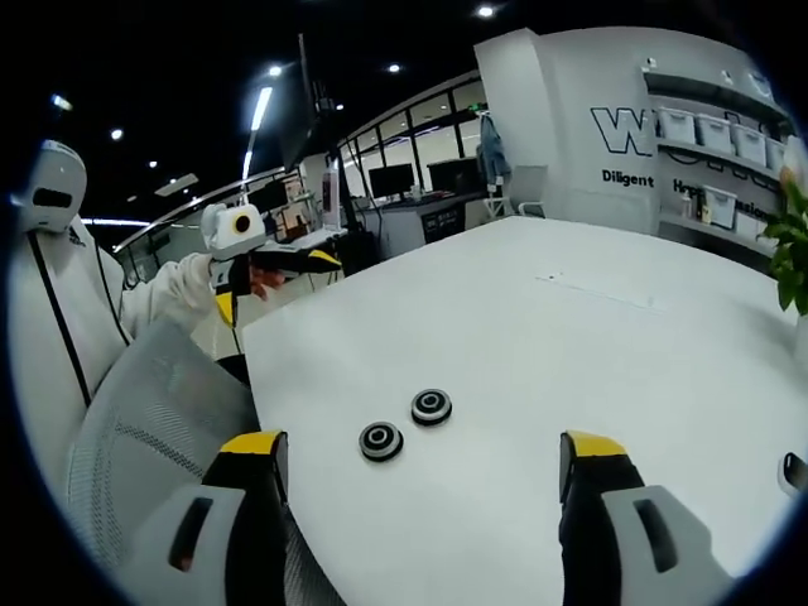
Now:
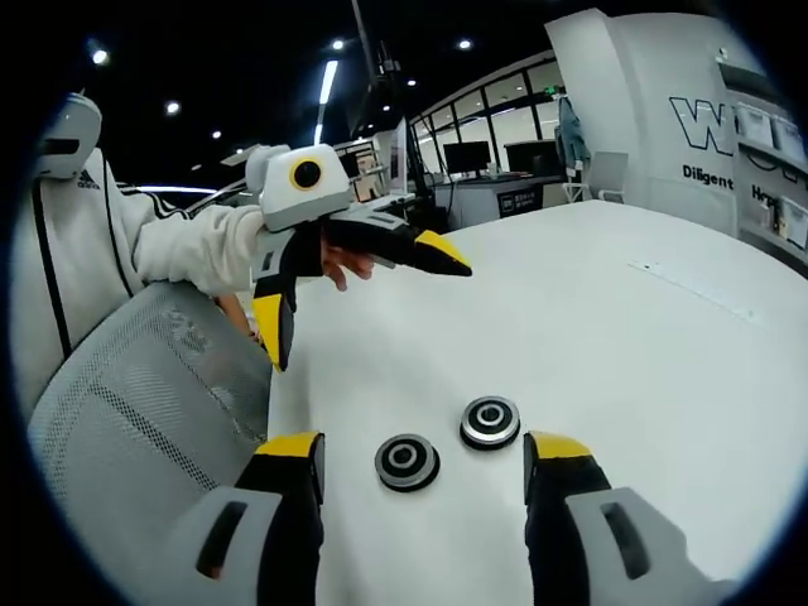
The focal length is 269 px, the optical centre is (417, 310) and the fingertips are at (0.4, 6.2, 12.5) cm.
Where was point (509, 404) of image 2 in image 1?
[442, 393]
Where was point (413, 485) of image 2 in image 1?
[387, 454]
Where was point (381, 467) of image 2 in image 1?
[364, 445]
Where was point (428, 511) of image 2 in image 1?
[400, 474]
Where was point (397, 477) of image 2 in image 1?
[375, 450]
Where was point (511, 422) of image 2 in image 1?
[445, 404]
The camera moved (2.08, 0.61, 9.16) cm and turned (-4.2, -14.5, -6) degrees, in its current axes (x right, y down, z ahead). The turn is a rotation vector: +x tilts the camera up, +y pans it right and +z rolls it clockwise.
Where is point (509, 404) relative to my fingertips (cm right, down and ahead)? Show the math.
Match in image 1: (442, 393)
Lens distortion: too large to triangulate
Depth by eye ≈ 17.6 cm
Right of the camera ≈ 6.6 cm
Down from the camera ≈ 6.7 cm
Offset = (right, down, depth) − fingertips = (6.6, 6.7, 17.6) − (0.4, 6.2, 12.5) = (6.2, 0.5, 5.1) cm
Between the fingers? no
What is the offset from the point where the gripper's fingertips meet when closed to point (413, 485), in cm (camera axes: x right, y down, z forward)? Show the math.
Match in image 1: (387, 454)
Lens distortion: too large to triangulate
Depth by eye ≈ 14.2 cm
Right of the camera ≈ -0.2 cm
Down from the camera ≈ 10.9 cm
Offset = (right, down, depth) − fingertips = (-0.2, 10.9, 14.2) − (0.4, 6.2, 12.5) = (-0.6, 4.7, 1.7) cm
Between the fingers? no
